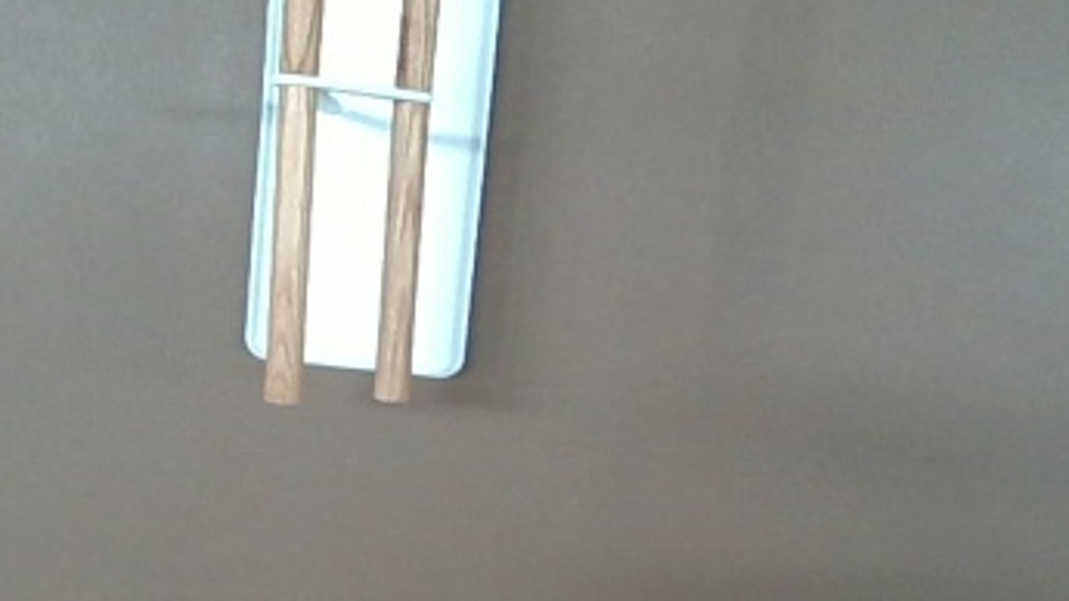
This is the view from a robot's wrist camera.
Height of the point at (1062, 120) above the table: 0 centimeters
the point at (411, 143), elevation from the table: 10 centimeters
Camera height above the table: 58 centimeters
